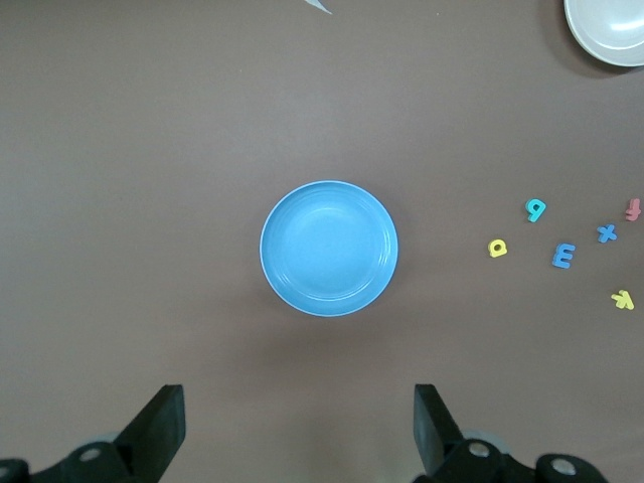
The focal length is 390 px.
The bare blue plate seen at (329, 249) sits 23 inches from the camera.
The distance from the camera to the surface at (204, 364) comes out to 24 inches.
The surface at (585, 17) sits 22 inches from the camera.
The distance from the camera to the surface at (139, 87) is 21 inches.
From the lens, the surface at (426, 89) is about 22 inches away.
